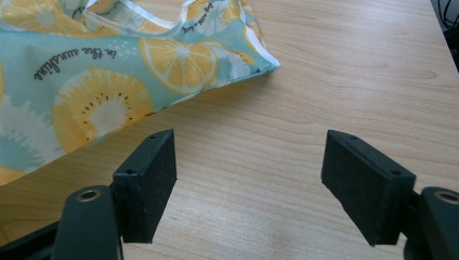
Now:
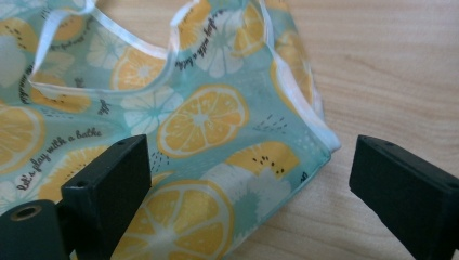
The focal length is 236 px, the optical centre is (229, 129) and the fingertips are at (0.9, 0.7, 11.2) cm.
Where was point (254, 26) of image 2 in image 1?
[236, 9]
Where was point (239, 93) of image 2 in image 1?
[222, 44]
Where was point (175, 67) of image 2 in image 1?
[181, 30]
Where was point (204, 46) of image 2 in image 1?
[203, 18]
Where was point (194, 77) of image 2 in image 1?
[193, 37]
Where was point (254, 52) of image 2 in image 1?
[235, 21]
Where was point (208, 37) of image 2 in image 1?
[206, 12]
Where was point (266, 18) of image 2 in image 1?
[242, 11]
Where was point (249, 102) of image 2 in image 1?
[228, 47]
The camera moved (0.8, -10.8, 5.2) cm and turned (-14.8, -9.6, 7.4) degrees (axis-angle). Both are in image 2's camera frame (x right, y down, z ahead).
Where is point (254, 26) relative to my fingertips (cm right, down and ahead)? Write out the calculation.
In image 1: (236, 9)
Lens distortion: small
With the camera's turn undone = (236, 9) rotated by (14.8, 9.6, -7.4) degrees = (258, -87)
Parallax in y = -87 − 26 = -113 px
Pixels from centre = -87 − 129 = -216 px
Depth = (focal length × move down − pixels from centre × move ahead) ÷ parallax = (236 × (-10.8) − (-216) × 5.2) ÷ (-113) = (-2548.8 − (-1123.2)) ÷ (-113) = -1425.6 ÷ (-113) = 12.6 cm
Right of the camera = (x − centre x) × depth ÷ focal length = (254 − 229) × 12.6 ÷ 236 = 1.3 cm
Down from the camera = (y − centre y) × depth ÷ focal length = (26 − 129) × 12.6 ÷ 236 = -5.5 cm
From the fingertips = (right, down, depth) − fingertips = (1.3, -5.5, 12.6) − (0.9, 0.7, 11.2) = (0.4, -6.2, 1.4) cm
Between the fingers? no
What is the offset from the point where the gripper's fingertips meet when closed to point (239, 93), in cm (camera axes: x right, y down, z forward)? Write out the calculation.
In image 1: (222, 44)
Lens distortion: small
With the camera's turn undone = (222, 44) rotated by (14.8, 9.6, -7.4) degrees = (247, -35)
Parallax in y = -35 − 93 = -128 px
Pixels from centre = -35 − 129 = -164 px
Depth = (focal length × move down − pixels from centre × move ahead) ÷ parallax = (236 × (-10.8) − (-164) × 5.2) ÷ (-128) = (-2548.8 − (-852.8)) ÷ (-128) = -1696 ÷ (-128) = 13.2 cm
Right of the camera = (x − centre x) × depth ÷ focal length = (239 − 229) × 13.2 ÷ 236 = 0.6 cm
Down from the camera = (y − centre y) × depth ÷ focal length = (93 − 129) × 13.2 ÷ 236 = -2.0 cm
From the fingertips = (right, down, depth) − fingertips = (0.6, -2.0, 13.2) − (0.9, 0.7, 11.2) = (-0.3, -2.7, 2.0) cm
Between the fingers? no
